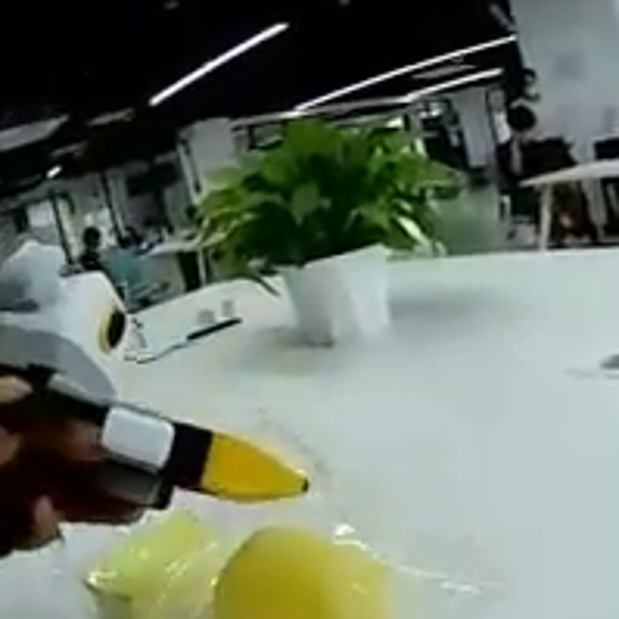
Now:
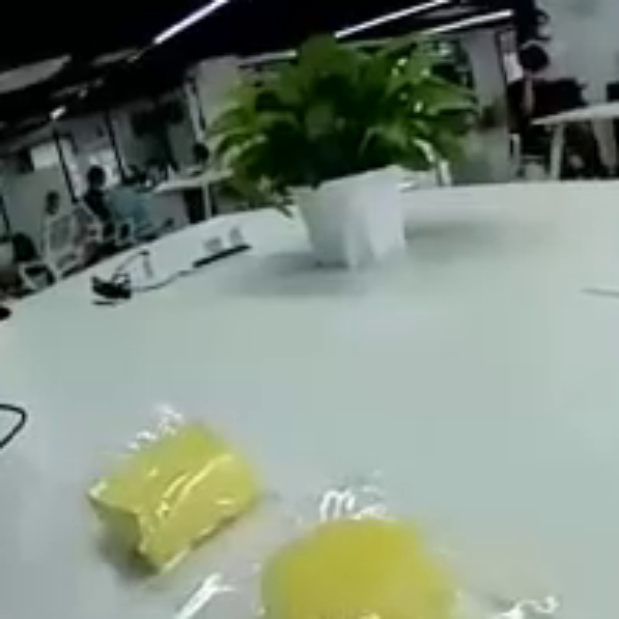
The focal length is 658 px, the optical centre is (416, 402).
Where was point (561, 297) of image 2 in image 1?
[542, 374]
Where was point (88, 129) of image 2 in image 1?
[84, 189]
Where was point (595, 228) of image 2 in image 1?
[580, 302]
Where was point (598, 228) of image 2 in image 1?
[583, 302]
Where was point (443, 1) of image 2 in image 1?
[434, 60]
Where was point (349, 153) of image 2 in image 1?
[334, 233]
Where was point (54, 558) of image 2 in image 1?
out of view
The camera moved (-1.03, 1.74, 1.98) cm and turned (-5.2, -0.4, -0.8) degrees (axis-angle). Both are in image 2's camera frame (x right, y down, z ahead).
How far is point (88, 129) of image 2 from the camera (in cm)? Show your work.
Match in image 1: (84, 189)
Lens distortion: too large to triangulate
Depth by eye ≈ 532.8 cm
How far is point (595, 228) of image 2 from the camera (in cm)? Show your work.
Match in image 1: (580, 302)
Lens distortion: too large to triangulate
Depth by eye ≈ 84.9 cm
